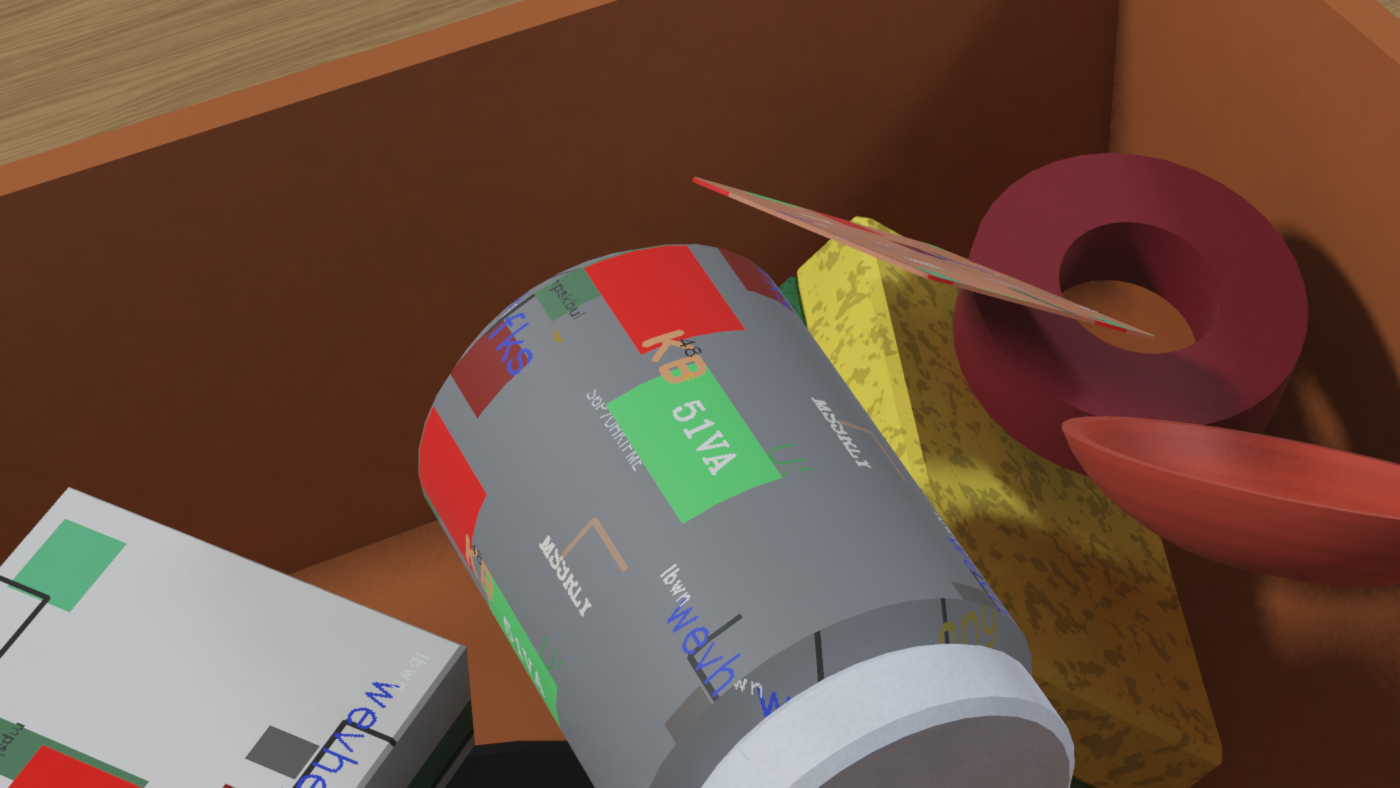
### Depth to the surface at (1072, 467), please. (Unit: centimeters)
69.9 cm

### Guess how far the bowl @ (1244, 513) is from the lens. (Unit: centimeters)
61.0 cm

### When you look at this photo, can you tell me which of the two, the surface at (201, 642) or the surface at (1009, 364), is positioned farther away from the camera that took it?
the surface at (1009, 364)

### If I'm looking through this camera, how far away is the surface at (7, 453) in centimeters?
70.3 cm

